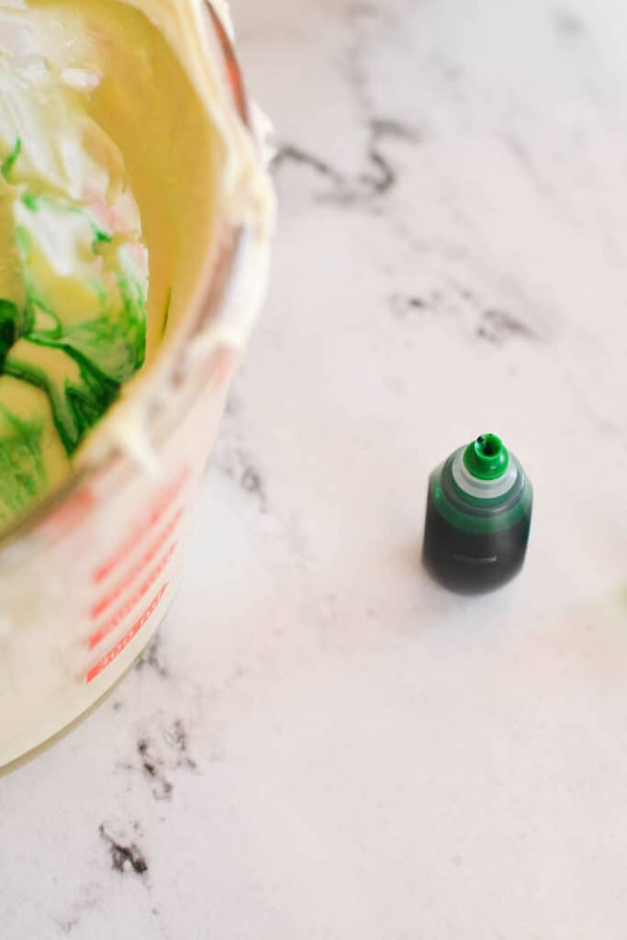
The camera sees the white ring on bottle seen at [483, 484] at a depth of 39.1 cm.
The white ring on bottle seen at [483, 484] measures 1.3 cm across.
